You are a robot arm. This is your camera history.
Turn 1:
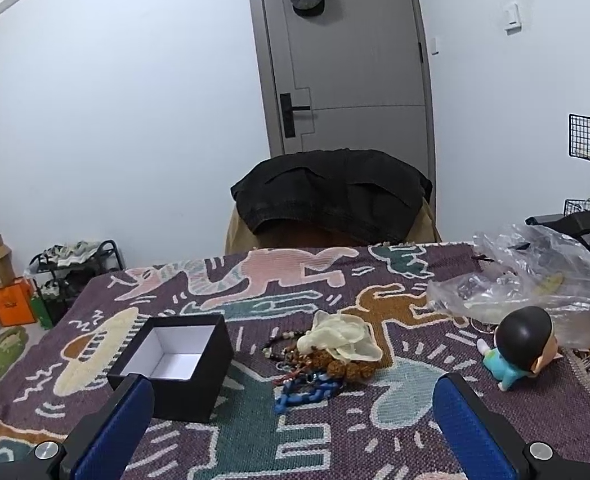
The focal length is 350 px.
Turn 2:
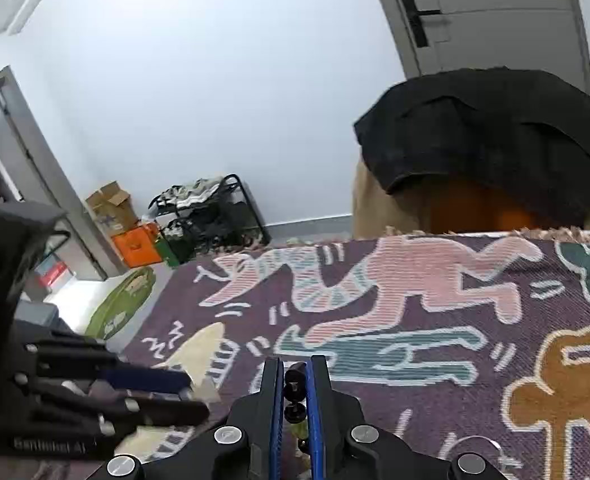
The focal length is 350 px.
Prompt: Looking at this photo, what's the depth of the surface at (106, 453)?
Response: about 11.1 cm

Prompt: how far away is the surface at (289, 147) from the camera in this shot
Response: about 177.7 cm

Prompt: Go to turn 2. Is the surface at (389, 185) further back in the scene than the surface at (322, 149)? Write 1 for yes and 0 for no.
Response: 0

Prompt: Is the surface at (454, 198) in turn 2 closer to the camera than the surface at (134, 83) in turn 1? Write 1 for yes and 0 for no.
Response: 1

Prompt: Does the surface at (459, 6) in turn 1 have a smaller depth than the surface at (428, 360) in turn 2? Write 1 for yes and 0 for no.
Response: 0

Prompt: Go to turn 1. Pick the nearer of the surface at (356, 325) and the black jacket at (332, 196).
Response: the surface at (356, 325)

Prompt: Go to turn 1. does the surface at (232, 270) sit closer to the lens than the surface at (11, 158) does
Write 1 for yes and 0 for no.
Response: 1

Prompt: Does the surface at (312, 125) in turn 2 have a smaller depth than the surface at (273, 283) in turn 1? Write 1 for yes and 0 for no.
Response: 0

